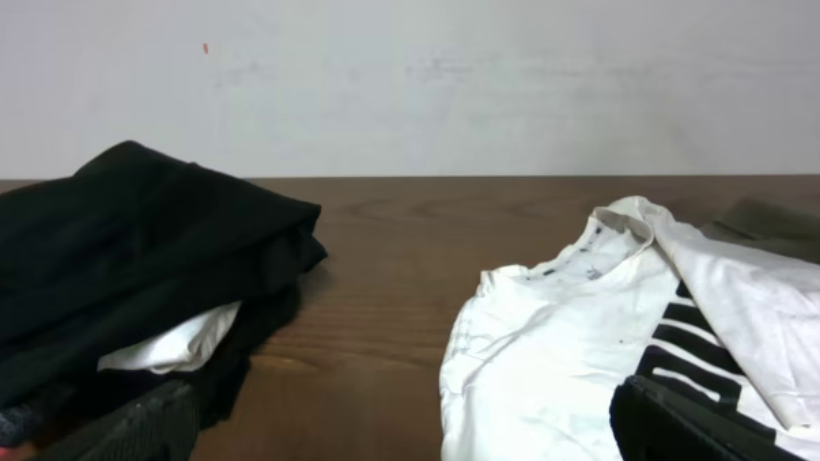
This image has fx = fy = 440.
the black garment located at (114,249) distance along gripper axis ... 171 mm
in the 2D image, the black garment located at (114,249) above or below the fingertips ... Above
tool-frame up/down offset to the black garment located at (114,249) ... Down: 49 mm
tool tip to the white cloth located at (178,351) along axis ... 121 mm
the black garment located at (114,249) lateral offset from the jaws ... Left: 181 mm
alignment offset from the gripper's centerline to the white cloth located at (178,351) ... Left: 126 mm / down: 87 mm
